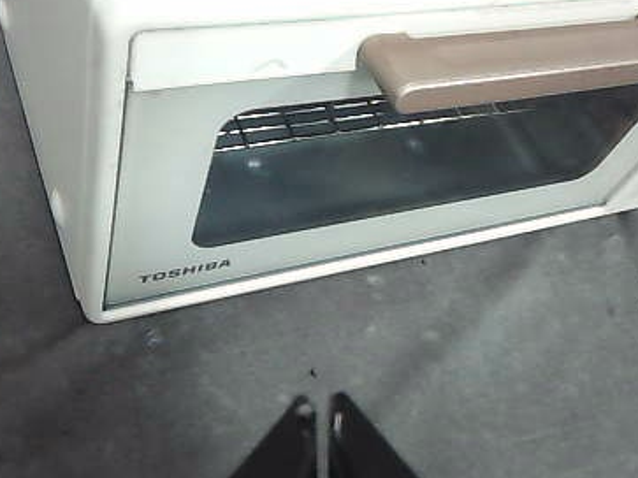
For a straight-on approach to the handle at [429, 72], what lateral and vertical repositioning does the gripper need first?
Right 3.2 centimeters, up 3.1 centimeters.
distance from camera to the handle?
24.4 centimeters.
